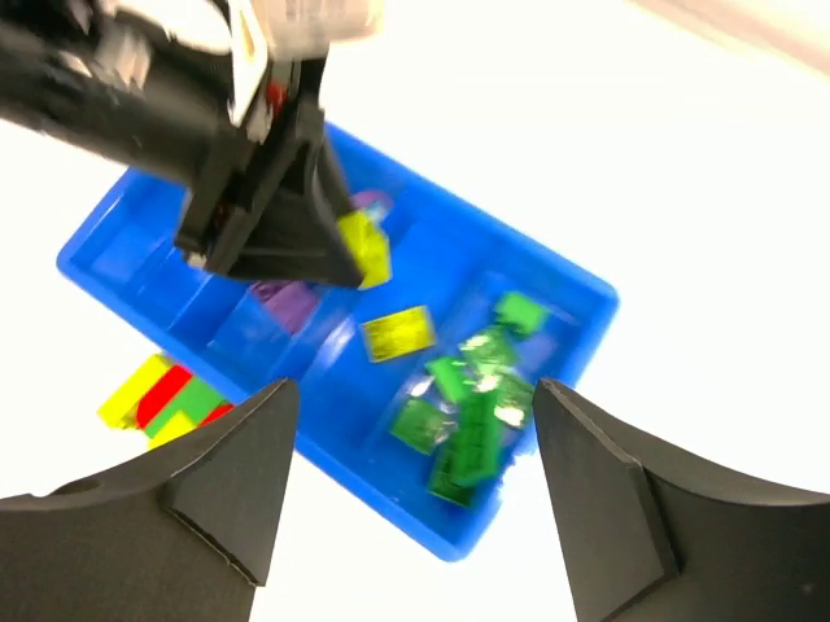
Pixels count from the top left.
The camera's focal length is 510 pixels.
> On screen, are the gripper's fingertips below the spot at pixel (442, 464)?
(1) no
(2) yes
1
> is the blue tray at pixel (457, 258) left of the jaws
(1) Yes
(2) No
2
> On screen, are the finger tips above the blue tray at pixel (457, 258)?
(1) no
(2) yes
1
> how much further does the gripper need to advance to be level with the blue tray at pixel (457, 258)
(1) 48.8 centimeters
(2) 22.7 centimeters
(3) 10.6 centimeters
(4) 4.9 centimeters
2
